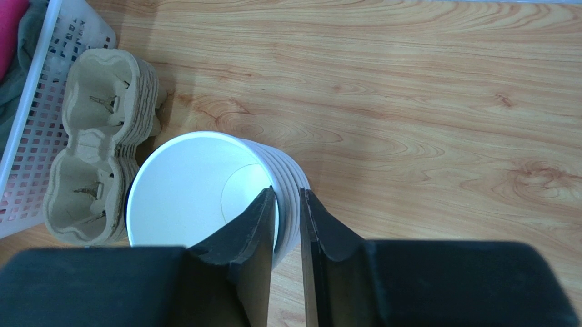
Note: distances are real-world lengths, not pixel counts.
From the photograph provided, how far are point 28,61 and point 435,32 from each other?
409 mm

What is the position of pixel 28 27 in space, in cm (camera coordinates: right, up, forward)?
(-25.8, 13.5, 29.0)

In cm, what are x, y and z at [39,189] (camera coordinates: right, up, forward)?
(-30.6, -3.3, 35.8)

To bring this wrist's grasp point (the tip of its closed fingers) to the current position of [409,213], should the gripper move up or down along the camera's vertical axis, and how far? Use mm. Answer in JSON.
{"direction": "down", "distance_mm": 31}

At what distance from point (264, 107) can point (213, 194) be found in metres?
0.152

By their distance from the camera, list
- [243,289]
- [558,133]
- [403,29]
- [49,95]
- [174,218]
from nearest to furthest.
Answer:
[243,289]
[174,218]
[558,133]
[403,29]
[49,95]

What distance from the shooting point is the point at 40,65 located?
298mm

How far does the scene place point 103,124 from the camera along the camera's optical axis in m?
0.358

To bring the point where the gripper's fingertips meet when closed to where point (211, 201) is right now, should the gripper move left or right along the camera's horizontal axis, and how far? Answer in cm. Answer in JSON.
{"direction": "left", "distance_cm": 5.2}

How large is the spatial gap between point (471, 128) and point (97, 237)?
15.21 inches

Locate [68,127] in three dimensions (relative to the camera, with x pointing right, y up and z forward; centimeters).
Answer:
(-24.5, 3.9, 32.6)

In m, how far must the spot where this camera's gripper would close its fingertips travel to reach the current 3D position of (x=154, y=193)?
0.082

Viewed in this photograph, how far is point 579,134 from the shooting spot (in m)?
0.238

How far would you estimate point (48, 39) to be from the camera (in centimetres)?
29.8

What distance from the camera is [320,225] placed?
0.313ft

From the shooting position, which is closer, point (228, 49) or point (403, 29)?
point (403, 29)

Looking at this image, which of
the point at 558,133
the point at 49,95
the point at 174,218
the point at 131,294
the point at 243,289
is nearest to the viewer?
the point at 131,294

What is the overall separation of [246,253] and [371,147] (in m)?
0.239

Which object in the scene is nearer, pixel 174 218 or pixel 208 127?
pixel 174 218

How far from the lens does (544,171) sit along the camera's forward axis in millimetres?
243

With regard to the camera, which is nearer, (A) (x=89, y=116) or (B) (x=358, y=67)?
(B) (x=358, y=67)

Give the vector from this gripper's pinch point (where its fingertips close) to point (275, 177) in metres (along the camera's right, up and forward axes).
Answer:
(-0.005, 0.010, 0.001)

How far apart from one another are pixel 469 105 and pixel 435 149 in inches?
1.94

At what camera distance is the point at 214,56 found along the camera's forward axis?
357 mm

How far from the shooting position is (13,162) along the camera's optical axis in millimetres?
310

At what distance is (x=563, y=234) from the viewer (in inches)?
9.29

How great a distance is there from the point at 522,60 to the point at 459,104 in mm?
62
